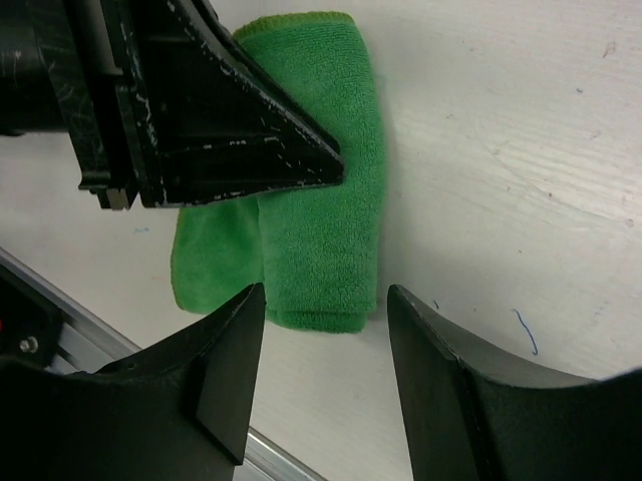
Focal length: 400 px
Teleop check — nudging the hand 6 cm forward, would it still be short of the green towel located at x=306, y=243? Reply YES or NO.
NO
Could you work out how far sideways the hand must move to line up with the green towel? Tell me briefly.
Probably 0.9 cm to the left.
